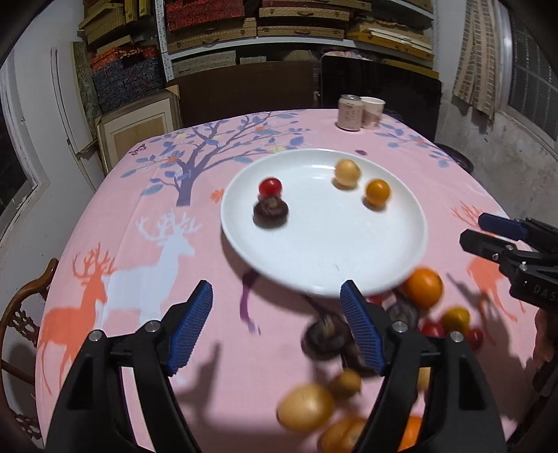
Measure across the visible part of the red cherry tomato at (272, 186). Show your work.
Real size ≈ 3.0 cm
Opposite edges: (259, 188), (281, 186)
Size in the image = √((281 − 259)² + (188 − 186)²) = 22 px
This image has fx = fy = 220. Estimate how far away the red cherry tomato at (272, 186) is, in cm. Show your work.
Distance = focal length × real size ÷ size in the image = 220 × 3.0 ÷ 22 = 30.0 cm
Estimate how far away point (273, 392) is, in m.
0.141
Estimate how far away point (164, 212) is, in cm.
30.0
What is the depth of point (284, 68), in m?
1.019
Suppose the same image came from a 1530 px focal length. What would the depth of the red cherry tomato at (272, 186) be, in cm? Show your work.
Distance = focal length × real size ÷ size in the image = 1530 × 3.0 ÷ 22 = 208.6 cm
